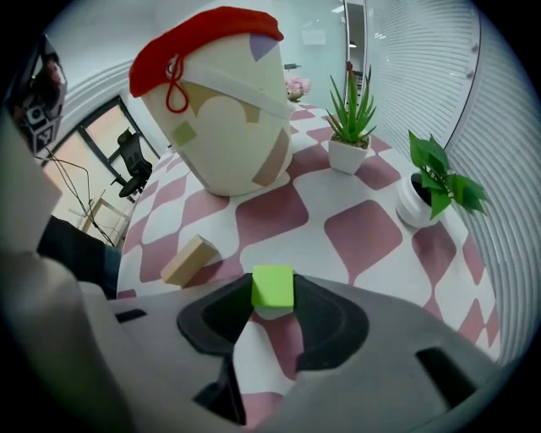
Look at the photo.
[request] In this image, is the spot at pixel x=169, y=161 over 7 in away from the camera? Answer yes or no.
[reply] yes
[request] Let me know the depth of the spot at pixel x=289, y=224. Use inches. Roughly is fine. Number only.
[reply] 5
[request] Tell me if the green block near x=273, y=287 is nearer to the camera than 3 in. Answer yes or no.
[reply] no
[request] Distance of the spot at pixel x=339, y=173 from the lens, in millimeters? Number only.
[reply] 166
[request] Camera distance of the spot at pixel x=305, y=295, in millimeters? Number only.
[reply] 82
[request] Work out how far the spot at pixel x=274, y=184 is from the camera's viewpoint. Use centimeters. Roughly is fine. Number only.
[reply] 18
